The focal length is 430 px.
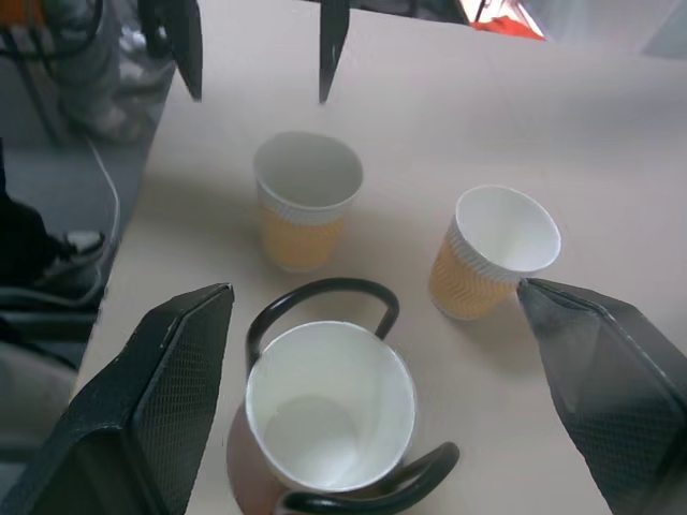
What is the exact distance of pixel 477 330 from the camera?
12.53 inches

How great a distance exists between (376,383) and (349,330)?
0.111 feet

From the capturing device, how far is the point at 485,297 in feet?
0.961

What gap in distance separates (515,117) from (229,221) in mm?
363

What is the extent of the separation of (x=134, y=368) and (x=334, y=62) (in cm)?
19.6

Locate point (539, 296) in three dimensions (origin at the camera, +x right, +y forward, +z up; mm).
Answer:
(44, 92, -9)

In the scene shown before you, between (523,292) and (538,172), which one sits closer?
(523,292)

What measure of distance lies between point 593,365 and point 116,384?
0.078 metres

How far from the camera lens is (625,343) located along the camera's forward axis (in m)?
0.067

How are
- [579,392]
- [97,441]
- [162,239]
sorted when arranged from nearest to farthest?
1. [97,441]
2. [579,392]
3. [162,239]

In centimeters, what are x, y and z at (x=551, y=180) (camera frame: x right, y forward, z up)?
(22.1, 43.6, 7.9)

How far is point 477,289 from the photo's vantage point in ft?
0.943

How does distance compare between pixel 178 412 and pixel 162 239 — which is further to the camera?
pixel 162 239

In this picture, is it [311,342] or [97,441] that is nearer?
[97,441]

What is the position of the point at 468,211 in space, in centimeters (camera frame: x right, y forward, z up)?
(9.0, 29.2, 3.1)

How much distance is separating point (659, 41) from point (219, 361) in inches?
37.81

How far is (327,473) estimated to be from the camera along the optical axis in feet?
0.784

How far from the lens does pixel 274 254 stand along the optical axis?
31.0 cm

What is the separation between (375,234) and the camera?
0.350m

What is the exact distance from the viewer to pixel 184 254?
31.3cm

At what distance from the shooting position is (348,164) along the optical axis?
319 mm

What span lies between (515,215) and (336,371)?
6.52 inches

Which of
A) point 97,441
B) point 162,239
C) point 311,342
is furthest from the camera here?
point 162,239
